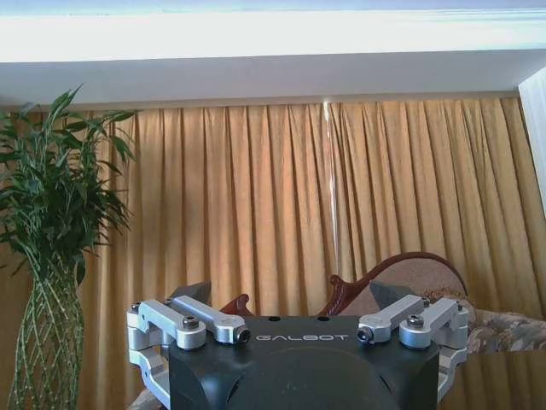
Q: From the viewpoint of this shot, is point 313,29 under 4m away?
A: Yes
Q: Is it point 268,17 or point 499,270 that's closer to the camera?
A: Point 268,17
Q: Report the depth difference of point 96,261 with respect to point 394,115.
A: -0.37m
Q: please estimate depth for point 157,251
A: 2.52m
